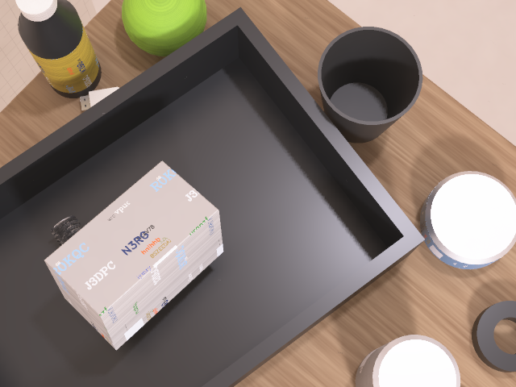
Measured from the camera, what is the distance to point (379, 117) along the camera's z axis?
2.712ft

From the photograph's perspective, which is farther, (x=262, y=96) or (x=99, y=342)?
(x=262, y=96)

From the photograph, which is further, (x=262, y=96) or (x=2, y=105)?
(x=2, y=105)

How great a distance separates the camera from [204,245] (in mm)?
711

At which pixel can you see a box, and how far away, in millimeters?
(138, 254), 668 millimeters

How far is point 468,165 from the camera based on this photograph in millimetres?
820

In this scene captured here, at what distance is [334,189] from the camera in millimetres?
810

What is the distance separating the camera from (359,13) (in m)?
1.875

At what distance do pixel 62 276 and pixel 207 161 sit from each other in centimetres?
20.7

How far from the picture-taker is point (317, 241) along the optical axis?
0.798 meters

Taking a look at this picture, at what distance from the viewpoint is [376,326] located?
783mm

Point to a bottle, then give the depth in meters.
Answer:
[60, 46], 0.724 meters

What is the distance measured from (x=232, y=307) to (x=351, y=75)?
9.56 inches

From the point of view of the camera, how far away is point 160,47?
0.798 metres

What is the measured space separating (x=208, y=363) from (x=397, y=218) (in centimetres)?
20.9

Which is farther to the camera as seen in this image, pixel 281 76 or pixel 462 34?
pixel 462 34

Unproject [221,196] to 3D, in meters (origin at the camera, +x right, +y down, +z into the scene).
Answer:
(-0.034, 0.003, 0.808)

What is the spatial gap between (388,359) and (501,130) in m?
1.253

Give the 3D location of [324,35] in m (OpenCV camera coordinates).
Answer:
(0.065, -0.153, 0.851)
